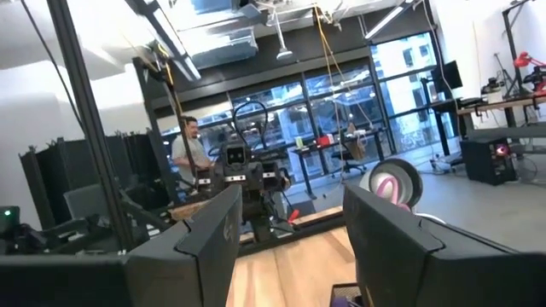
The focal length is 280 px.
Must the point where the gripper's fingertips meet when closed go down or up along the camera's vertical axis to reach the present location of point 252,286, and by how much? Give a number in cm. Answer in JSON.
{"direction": "down", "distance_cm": 25.6}

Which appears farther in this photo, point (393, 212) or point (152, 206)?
point (152, 206)

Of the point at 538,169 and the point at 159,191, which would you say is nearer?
the point at 159,191

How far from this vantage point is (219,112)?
427.8 centimetres

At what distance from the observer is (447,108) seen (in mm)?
3633

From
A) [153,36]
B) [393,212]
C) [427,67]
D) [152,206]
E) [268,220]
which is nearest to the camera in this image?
[393,212]

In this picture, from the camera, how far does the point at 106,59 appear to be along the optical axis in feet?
11.801

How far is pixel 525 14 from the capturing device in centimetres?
339.0

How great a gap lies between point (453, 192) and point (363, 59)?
2.532 meters

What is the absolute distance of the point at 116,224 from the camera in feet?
2.284

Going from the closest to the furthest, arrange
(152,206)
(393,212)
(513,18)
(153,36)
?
(393,212)
(152,206)
(153,36)
(513,18)

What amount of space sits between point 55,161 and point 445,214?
4008mm

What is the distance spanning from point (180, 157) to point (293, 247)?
216.4 centimetres

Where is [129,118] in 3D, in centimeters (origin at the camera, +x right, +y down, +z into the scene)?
(-183.7, -45.2, 358.0)

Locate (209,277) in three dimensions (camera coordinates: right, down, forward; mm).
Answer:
(-15, 30, 67)

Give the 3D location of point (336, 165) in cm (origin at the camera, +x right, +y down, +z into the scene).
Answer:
(104.9, 20.6, 448.1)

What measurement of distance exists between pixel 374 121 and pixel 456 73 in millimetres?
1278

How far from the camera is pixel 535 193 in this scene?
247.6 centimetres

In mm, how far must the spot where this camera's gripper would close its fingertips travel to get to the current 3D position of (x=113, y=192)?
717

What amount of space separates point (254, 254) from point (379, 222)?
27.32 inches

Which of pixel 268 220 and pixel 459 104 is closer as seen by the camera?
pixel 268 220

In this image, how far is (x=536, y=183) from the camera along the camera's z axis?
2.670 metres

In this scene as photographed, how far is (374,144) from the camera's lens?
14.786 feet

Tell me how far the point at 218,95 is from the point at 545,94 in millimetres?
3760

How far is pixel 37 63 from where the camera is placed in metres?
3.240

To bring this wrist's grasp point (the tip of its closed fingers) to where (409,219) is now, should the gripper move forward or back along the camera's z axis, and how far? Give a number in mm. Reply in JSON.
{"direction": "back", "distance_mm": 34}

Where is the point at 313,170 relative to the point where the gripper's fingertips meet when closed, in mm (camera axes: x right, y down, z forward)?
(664, 268, 4350)
